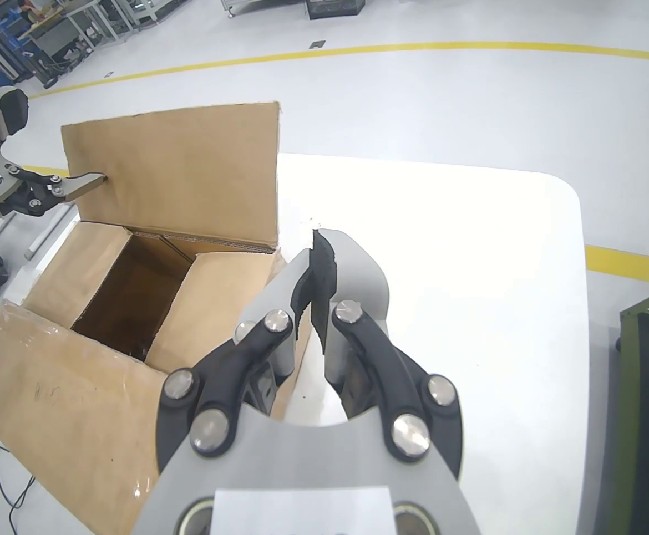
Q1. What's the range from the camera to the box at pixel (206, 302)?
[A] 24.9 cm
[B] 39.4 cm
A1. A

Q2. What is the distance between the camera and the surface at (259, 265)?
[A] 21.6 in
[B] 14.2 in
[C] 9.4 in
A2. C

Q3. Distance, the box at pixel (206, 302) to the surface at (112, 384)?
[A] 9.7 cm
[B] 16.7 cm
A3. A

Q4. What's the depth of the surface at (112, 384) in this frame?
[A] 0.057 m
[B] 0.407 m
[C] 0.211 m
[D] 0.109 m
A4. C

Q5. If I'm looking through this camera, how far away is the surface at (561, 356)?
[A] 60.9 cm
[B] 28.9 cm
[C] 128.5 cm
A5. B

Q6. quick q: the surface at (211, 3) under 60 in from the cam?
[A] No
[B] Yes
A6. A

